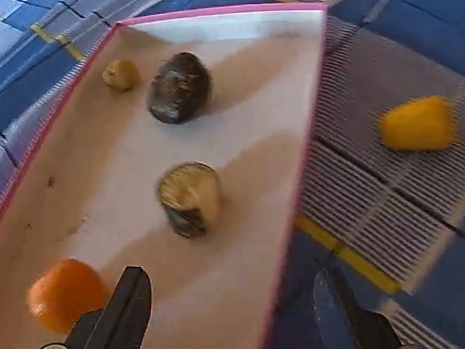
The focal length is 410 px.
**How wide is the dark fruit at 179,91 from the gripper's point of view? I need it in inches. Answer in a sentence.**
The dark fruit at 179,91 measures 1.8 inches across.

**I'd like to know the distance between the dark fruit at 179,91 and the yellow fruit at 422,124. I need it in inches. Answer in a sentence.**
The dark fruit at 179,91 and the yellow fruit at 422,124 are 5.9 inches apart.

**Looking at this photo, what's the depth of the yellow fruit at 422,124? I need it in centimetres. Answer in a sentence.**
From where the picture was taken, the yellow fruit at 422,124 is about 20.3 centimetres away.

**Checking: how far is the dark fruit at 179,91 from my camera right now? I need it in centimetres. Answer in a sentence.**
The depth of the dark fruit at 179,91 is 25.6 centimetres.

